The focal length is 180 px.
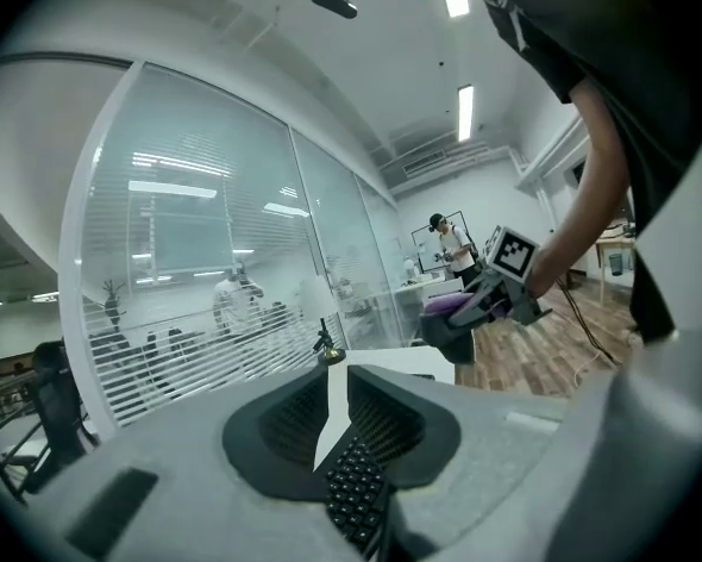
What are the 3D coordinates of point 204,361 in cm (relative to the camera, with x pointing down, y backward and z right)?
(26.0, -44.1, -46.4)

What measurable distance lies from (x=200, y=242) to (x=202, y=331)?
1.047 ft

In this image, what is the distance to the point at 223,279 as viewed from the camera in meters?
0.57

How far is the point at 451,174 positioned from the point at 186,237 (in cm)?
456.7

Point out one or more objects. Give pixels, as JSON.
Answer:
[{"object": "keys", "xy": [358, 503]}]

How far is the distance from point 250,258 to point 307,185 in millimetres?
738

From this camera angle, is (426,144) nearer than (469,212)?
Yes

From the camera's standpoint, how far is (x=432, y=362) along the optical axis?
1.748ft

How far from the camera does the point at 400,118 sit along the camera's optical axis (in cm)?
231.4

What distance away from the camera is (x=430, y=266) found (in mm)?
3590

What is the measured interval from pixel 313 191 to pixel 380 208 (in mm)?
1683

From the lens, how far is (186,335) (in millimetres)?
420

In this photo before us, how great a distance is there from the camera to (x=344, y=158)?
1.88 m

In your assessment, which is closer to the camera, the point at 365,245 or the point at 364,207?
the point at 365,245

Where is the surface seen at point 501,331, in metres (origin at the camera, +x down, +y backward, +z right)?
(0.633, -1.866, 1.892)

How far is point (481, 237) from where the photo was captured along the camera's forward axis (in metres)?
3.19

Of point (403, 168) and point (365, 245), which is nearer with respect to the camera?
point (365, 245)

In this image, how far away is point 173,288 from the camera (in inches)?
16.41
